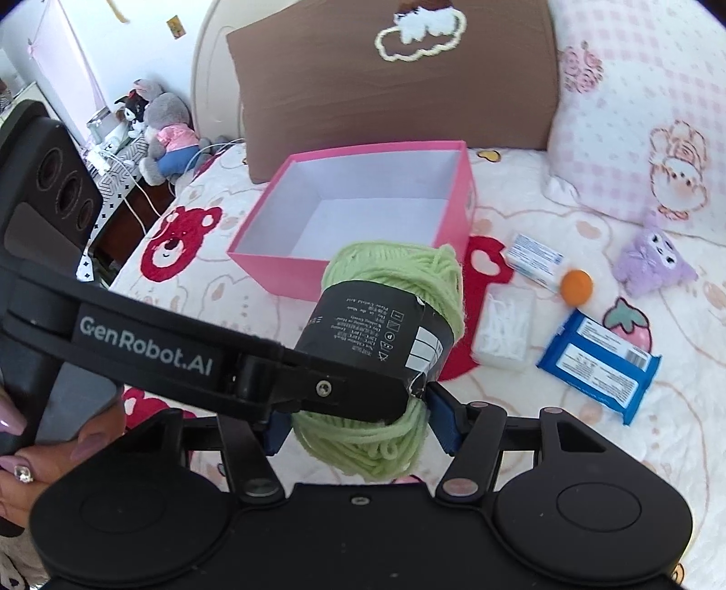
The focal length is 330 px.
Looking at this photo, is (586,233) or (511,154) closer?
(586,233)

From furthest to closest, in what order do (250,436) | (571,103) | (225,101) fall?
(225,101)
(571,103)
(250,436)

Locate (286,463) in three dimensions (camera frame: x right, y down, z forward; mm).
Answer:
(-83, 171, 354)

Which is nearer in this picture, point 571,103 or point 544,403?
point 544,403

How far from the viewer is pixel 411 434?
12.4 centimetres

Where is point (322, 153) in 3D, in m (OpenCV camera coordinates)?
(-0.055, -0.245, 0.471)

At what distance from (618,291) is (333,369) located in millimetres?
388

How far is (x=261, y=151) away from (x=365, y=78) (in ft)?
0.922

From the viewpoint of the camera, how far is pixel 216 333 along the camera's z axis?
6.1 centimetres

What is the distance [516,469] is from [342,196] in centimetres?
47.6

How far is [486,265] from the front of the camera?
40.2 cm

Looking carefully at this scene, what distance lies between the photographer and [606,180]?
12.78 inches

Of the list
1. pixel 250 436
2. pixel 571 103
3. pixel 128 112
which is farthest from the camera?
pixel 128 112

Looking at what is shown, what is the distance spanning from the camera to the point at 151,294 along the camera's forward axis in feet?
2.034

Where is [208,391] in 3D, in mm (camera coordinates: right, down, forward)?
(-31, 16, 62)

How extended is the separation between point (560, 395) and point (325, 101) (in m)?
0.563

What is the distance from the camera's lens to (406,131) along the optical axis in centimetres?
49.8

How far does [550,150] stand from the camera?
0.390m

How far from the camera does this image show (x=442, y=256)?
6.31 inches

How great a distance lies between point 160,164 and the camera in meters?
0.964

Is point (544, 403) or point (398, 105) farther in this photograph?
point (398, 105)

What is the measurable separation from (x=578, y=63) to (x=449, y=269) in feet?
1.370

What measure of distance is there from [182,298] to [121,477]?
23.82 inches
